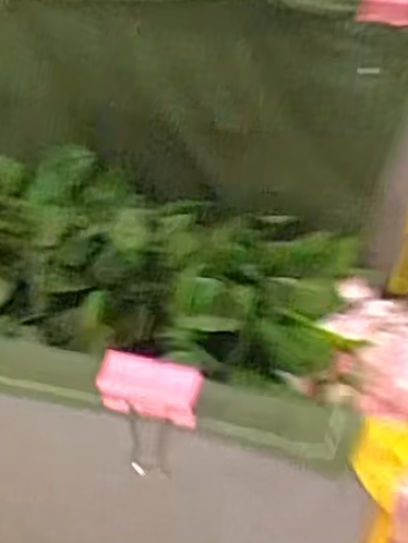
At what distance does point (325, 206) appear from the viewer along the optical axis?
0.688 metres

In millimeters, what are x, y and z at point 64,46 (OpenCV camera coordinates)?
(-107, -170, 657)

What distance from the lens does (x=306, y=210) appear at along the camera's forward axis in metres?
0.694

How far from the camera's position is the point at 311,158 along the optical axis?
0.669 m

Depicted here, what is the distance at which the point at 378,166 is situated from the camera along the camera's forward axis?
2.155ft

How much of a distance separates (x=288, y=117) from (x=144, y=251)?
0.494 ft

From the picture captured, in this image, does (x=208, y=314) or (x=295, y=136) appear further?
(x=295, y=136)

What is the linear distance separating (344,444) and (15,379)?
0.119 metres

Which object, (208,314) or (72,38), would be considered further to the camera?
(72,38)

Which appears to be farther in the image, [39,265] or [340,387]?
[39,265]

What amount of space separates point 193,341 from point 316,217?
0.189 meters

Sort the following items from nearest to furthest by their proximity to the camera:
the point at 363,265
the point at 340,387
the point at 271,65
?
the point at 340,387 → the point at 271,65 → the point at 363,265

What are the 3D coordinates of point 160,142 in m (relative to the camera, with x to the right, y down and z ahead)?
(-0.034, -0.100, 0.669)

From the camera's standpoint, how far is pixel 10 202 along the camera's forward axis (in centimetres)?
68.2

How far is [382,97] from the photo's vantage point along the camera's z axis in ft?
2.041

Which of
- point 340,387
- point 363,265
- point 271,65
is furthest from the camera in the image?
point 363,265

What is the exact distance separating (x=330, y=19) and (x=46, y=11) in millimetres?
211

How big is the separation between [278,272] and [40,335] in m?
0.175

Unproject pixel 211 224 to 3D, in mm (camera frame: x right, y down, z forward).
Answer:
(5, -34, 620)

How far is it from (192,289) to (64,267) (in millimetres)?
106

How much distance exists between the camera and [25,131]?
2.334 feet

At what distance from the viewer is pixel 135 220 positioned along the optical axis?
0.630 metres

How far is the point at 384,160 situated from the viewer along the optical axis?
65.2cm
